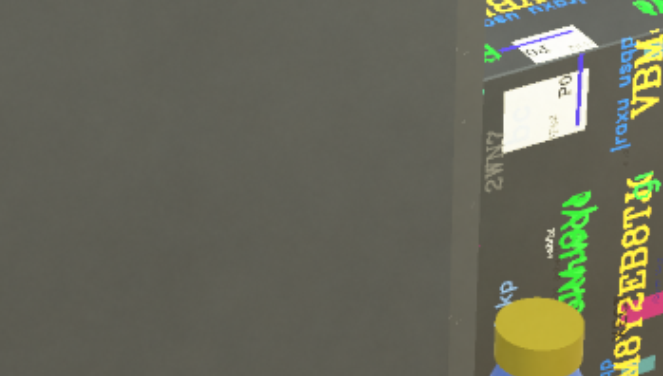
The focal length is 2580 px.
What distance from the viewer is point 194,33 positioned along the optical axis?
607 millimetres

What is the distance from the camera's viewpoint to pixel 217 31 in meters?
0.610

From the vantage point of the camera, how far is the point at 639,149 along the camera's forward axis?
3.286ft

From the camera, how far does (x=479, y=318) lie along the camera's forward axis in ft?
3.299

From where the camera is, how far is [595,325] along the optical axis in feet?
3.410
